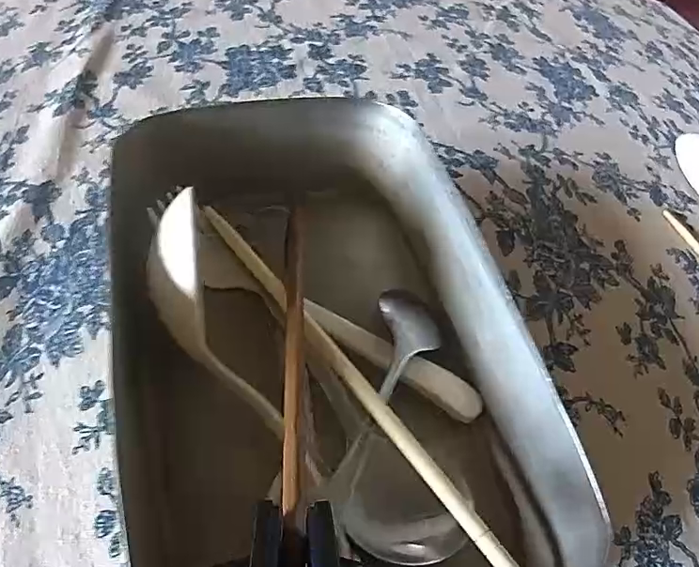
So how far away from us is the surface at (x=535, y=553) in this picture (centimetres)? No need to be exact.

17 cm

distance the surface at (x=72, y=400) and the surface at (x=456, y=456)
In centimetres, please. No need to be exact.

14 cm

How far does the surface at (x=456, y=456) lie from the point of view of this shot (centimetres)? No need to be exact.

20 cm

The surface at (x=50, y=488) is how far from the surface at (x=535, y=553) (centimetres)? No need to be exact.

17 cm

distance from camera to the surface at (x=72, y=400) (centimetres)? No need to be exact.

19 cm

